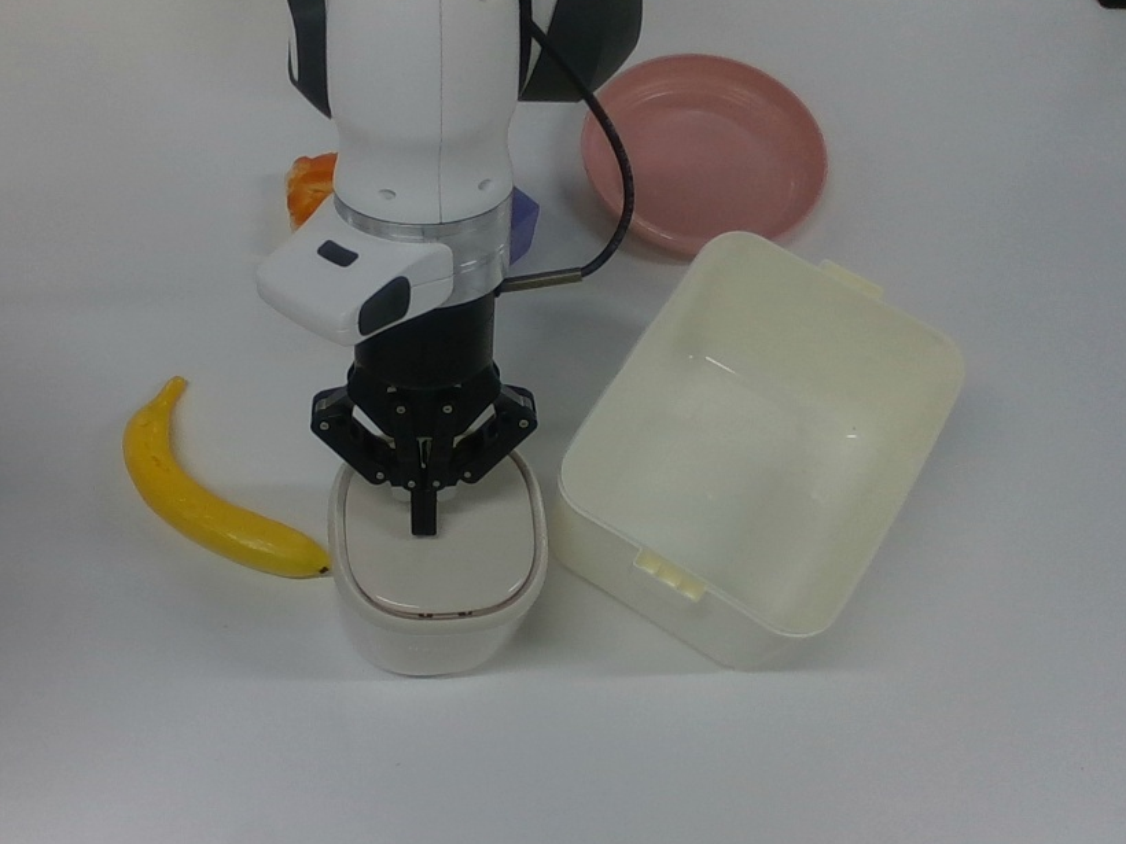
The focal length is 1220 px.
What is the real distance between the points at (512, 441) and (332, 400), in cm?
10.3
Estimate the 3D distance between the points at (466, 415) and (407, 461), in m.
0.04
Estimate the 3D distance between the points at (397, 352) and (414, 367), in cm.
1.2
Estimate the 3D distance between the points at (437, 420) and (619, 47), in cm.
21.5
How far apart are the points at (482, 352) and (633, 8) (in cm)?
18.8
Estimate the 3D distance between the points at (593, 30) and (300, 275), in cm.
19.4
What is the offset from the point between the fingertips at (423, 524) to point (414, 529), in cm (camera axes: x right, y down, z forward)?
-0.6, 0.2, -1.2
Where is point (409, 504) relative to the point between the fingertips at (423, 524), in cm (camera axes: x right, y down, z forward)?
-0.9, -1.4, -1.9
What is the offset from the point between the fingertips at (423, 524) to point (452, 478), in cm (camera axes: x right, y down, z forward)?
1.6, -3.0, -3.3
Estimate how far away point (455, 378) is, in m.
0.63
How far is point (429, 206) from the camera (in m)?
0.56
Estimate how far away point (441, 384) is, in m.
0.63
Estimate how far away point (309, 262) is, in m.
0.57
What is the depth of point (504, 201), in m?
0.58
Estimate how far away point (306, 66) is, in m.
0.59
